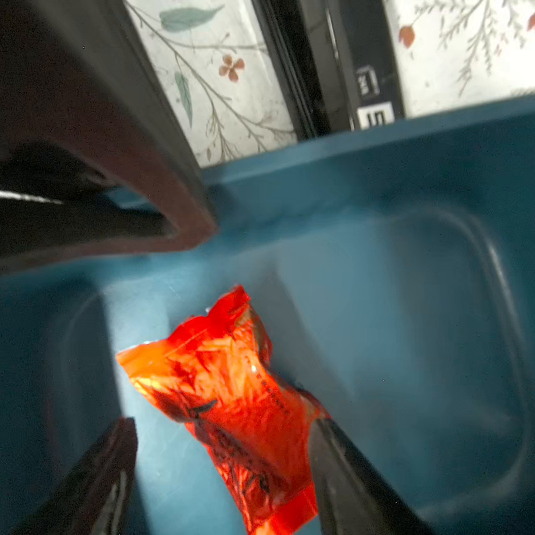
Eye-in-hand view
The left/right displacement of the dark teal storage box @ column 445, row 253 relative to the tool tip is eleven centimetres right.
Measured from the fingertips, the red sachet @ column 201, row 374 is two centimetres away.
Projected onto the approach axis, the distance from the fingertips to the dark teal storage box @ column 445, row 253 comes to seven centimetres.
